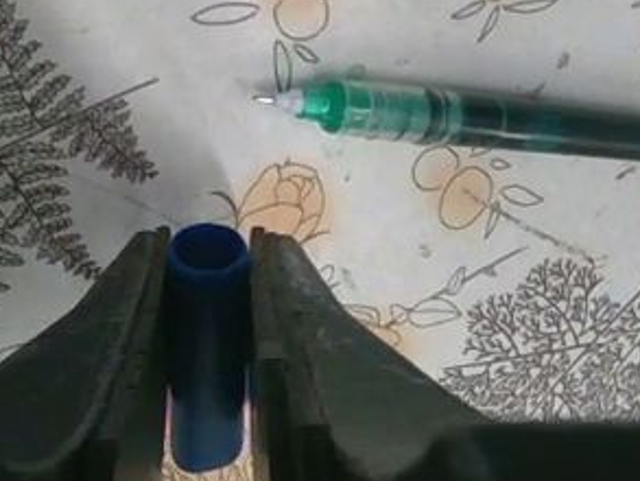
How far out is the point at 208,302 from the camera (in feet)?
0.413

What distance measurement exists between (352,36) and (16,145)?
59 millimetres

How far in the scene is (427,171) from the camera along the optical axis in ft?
0.583

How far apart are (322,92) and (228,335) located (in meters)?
0.048

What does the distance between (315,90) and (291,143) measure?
1.1 centimetres

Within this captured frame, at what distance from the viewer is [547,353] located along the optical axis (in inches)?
8.25

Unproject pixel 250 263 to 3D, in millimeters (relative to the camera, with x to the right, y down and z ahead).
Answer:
(-10, 3, 128)

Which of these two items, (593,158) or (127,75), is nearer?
(127,75)

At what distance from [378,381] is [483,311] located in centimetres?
11.2

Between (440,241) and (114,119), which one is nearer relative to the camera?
(114,119)

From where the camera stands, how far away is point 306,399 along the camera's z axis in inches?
3.25

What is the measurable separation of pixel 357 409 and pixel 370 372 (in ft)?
0.033

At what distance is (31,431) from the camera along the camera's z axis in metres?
0.072

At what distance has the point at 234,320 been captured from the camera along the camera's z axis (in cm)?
12.9

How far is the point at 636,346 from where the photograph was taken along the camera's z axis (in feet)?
0.726

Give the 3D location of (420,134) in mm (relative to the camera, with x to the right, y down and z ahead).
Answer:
(17, -19, 165)

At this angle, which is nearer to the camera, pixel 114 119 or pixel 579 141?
pixel 114 119

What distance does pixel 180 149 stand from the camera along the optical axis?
0.154 meters

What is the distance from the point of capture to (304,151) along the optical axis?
0.539ft

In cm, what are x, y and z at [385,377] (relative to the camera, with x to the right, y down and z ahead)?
(0.6, 1.2, 8.9)
